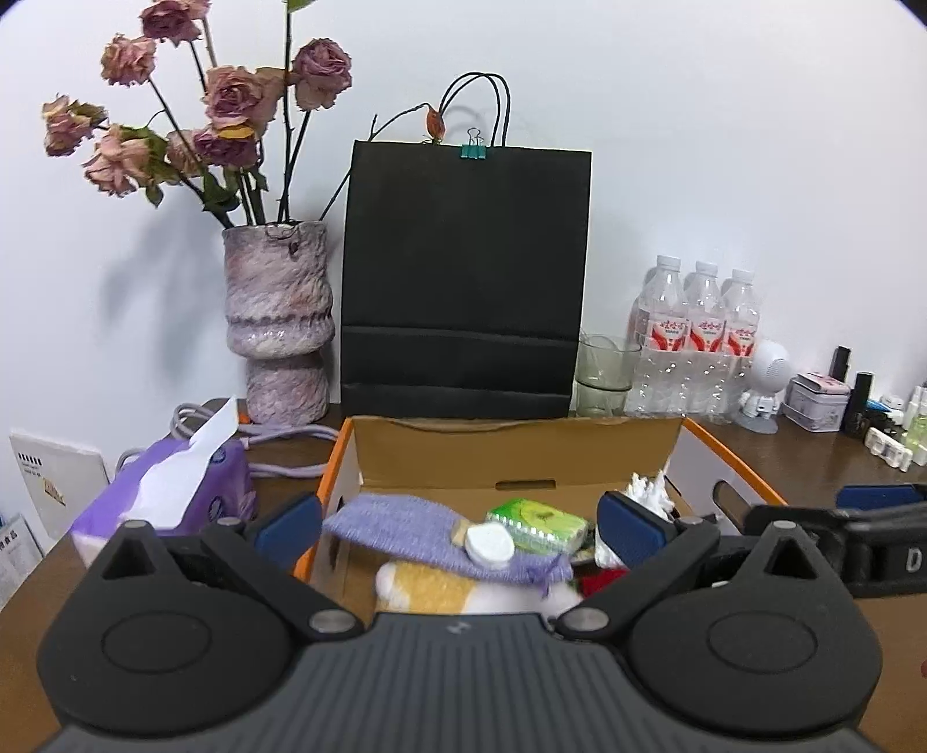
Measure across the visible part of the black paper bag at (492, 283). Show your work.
True size ≈ 25.2 cm
Edge pixels: (342, 275), (583, 288)
Apparent size = sqrt((583 - 342)^2 + (288 - 275)^2) = 241 px
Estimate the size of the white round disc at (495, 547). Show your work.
True size ≈ 3.0 cm
Edge pixels: (465, 532), (513, 556)
Apparent size = sqrt((513 - 465)^2 + (556 - 532)^2) = 54 px
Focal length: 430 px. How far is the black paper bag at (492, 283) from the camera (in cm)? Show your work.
Depth = focal length * true size / apparent size = 430 * 25.2 / 241 = 45.0 cm
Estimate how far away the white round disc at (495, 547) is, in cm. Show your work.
Depth = focal length * true size / apparent size = 430 * 3.0 / 54 = 23.9 cm
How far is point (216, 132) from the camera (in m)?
0.286
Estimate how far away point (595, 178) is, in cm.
49.9
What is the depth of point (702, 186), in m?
0.494
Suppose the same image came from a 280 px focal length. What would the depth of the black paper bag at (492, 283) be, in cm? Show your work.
Depth = focal length * true size / apparent size = 280 * 25.2 / 241 = 29.3 cm
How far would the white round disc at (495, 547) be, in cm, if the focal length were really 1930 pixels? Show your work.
Depth = focal length * true size / apparent size = 1930 * 3.0 / 54 = 107.2 cm
